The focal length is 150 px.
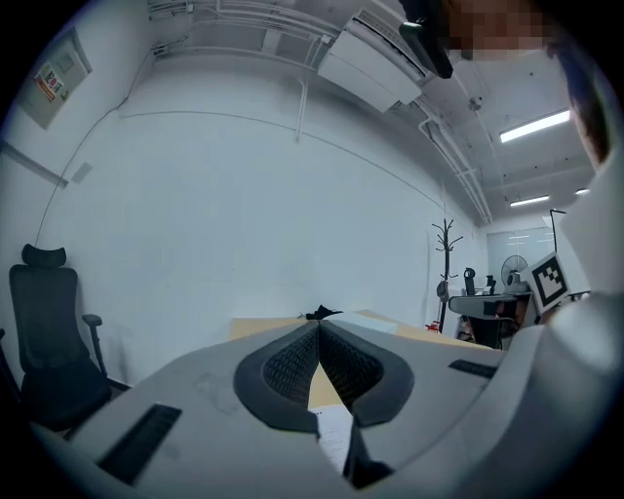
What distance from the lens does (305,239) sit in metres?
0.943

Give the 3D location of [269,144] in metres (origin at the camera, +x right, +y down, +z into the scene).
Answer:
(-0.302, -0.710, 0.866)

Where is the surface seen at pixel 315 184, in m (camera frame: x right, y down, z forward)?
(0.012, -0.449, 0.993)

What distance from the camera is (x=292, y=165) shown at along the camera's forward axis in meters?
0.931

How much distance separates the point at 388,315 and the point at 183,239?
1684 mm

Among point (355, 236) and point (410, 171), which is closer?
point (355, 236)

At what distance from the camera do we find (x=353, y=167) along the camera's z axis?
1.158 meters

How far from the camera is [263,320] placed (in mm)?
775

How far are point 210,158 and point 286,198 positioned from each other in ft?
1.797

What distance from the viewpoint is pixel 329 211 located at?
102.5 centimetres

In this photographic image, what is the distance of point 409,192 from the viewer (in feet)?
4.924

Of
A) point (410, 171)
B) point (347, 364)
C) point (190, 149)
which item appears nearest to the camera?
point (347, 364)

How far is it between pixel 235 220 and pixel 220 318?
0.561m

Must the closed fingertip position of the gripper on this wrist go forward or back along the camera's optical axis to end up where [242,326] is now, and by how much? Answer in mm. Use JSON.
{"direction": "forward", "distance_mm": 549}

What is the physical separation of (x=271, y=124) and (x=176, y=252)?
1.063 metres

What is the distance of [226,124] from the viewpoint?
2.433 ft

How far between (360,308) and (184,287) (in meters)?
1.199

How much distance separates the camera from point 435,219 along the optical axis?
1.759 metres

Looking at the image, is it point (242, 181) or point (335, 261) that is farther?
point (335, 261)

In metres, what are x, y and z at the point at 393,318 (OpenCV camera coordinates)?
(0.788, 0.698, 1.275)

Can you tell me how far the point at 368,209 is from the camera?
1.189m

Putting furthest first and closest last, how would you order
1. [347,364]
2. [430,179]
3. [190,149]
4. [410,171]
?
[430,179] → [410,171] → [190,149] → [347,364]

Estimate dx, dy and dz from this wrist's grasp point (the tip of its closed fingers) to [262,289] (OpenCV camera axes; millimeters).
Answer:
(-305, 192, 706)

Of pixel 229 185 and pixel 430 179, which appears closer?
pixel 229 185

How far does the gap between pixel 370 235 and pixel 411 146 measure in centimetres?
181.9

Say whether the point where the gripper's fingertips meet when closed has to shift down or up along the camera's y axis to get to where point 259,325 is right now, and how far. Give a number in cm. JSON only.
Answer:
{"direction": "down", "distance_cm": 35.8}

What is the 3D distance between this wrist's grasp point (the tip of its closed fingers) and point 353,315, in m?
0.822
